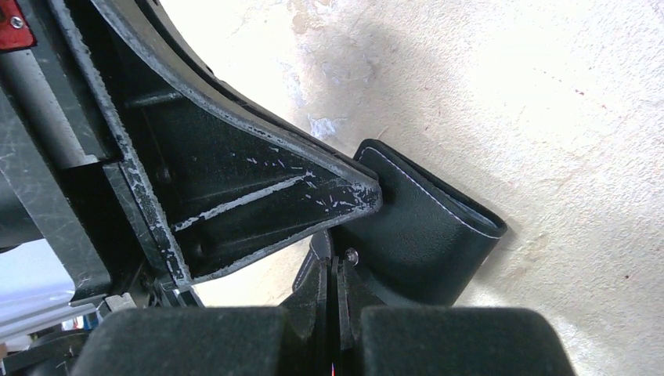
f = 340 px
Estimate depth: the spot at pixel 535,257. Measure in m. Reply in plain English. About 0.132 meters.
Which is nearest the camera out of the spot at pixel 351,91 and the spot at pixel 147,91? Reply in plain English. The spot at pixel 147,91 is closest.
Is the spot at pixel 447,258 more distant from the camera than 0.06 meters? yes
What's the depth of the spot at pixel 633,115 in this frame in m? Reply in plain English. 0.106 meters from the camera.
